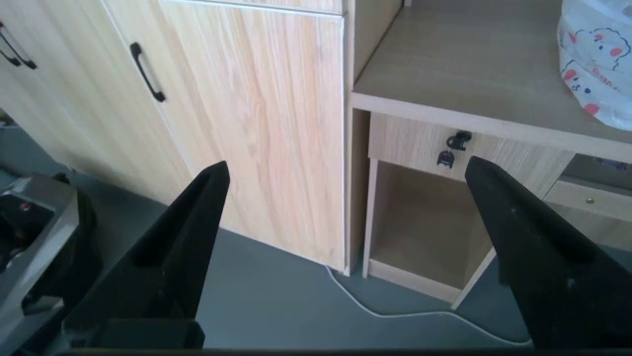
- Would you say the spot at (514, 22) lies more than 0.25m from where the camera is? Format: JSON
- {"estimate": true}
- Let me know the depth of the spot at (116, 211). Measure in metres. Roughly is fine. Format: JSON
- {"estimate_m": 1.18}
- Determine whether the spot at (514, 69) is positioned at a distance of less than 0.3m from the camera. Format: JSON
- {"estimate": false}
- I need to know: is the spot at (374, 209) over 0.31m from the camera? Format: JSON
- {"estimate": true}
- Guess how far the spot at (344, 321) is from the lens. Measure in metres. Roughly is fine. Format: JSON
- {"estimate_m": 0.94}
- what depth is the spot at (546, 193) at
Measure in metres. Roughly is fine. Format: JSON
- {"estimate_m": 0.52}
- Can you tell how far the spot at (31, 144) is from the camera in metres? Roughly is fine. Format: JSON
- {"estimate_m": 1.40}
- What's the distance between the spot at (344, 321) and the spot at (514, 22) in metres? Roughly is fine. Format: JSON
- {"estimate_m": 0.83}
